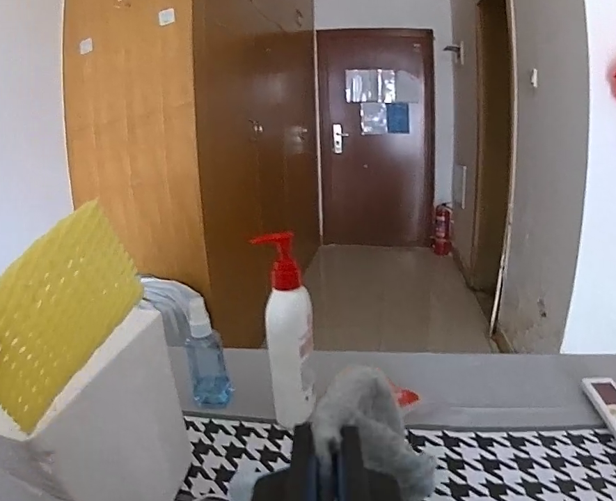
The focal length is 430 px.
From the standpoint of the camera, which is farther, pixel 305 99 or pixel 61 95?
pixel 305 99

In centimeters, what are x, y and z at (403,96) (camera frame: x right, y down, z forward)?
(82.0, -139.4, 357.3)

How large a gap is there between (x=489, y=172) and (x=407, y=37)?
167.8 cm

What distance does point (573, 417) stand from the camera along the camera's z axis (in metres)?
0.388

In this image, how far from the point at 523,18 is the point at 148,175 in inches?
67.32

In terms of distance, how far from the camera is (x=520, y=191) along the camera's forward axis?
1.779 metres

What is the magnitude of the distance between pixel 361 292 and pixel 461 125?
1.571 metres

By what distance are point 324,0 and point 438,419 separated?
3.945 metres

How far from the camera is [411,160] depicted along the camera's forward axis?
370.8 cm

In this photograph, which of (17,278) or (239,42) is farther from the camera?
(239,42)

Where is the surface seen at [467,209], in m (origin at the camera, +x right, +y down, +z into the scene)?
(1.147, -0.327, 2.956)

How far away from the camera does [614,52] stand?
97.3 centimetres

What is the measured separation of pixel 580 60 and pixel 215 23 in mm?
1297

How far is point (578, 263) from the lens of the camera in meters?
1.172

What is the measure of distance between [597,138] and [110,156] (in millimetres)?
1666

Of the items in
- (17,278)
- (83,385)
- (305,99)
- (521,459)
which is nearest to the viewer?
(17,278)

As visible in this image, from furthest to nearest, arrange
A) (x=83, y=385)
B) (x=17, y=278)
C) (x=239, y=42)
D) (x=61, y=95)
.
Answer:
(x=239, y=42), (x=61, y=95), (x=83, y=385), (x=17, y=278)

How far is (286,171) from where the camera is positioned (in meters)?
2.687

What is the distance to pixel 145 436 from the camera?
28.8 centimetres

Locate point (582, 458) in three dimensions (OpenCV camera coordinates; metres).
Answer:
(0.276, 0.195, 0.324)

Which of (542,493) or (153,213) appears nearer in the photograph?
(542,493)

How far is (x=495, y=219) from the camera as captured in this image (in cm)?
261.0

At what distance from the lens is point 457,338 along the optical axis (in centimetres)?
213.8
